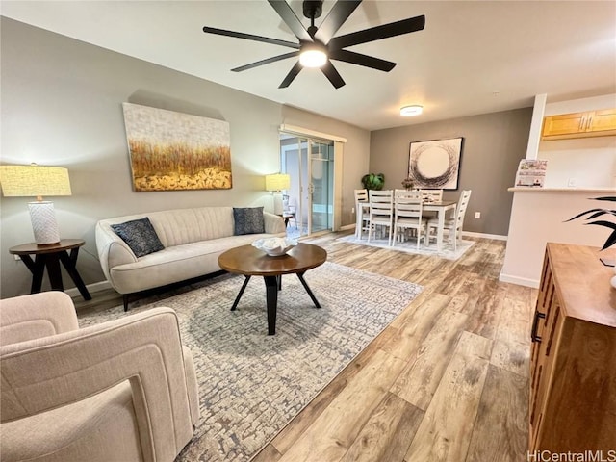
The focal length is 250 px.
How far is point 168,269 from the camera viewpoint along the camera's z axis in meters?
2.38

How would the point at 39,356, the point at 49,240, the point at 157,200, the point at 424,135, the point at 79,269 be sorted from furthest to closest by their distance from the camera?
the point at 424,135
the point at 157,200
the point at 79,269
the point at 49,240
the point at 39,356

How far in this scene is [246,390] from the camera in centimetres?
140

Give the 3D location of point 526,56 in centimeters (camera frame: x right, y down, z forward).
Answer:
(231, -185, 265)

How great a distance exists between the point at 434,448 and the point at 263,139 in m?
4.08

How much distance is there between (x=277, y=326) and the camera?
1.99m

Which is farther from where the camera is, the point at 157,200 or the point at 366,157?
the point at 366,157

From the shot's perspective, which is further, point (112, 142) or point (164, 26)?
point (112, 142)

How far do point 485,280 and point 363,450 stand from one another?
2.61m

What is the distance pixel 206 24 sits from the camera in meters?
2.19

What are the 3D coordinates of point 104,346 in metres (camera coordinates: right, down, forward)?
(-0.56, 0.32, 0.69)

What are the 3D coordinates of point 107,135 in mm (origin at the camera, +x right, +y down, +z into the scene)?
(-2112, -1008, 2629)

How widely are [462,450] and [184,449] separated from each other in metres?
1.20

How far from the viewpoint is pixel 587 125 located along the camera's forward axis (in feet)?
12.4

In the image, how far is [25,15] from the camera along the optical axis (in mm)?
2039

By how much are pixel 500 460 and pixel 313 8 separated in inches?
112

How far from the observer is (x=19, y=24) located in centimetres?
211

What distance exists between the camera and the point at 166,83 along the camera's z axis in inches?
118

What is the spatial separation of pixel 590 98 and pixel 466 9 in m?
3.58

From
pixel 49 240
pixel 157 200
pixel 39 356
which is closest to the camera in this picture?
pixel 39 356

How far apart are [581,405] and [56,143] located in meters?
3.79

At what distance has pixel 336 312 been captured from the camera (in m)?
2.22

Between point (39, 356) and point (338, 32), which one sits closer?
point (39, 356)
